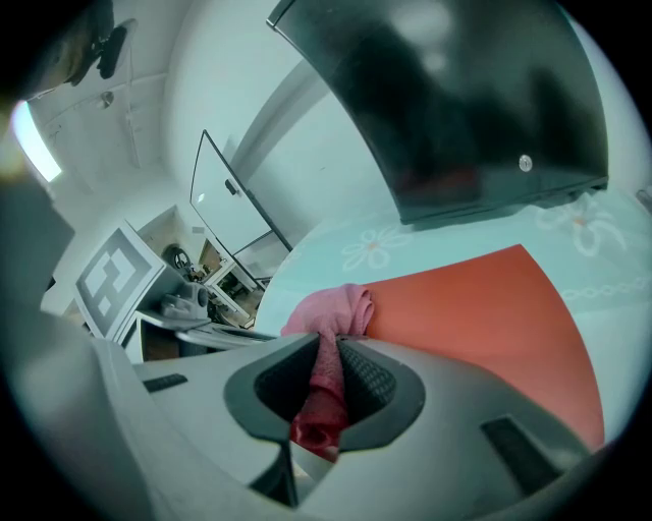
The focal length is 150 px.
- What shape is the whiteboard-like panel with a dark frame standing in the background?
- It is rectangular.
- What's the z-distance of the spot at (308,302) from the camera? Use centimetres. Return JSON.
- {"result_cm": 14.1}
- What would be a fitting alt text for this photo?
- A wide-angle wrist-camera view of a gripper holding a fabric item over a table with a floral covering.
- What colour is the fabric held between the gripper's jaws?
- Pink to dark red
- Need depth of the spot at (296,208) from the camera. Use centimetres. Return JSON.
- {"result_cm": 118.0}
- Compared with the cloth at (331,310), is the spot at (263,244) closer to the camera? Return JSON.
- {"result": false}
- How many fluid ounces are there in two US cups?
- There are 16 US fluid ounces in two US cups.
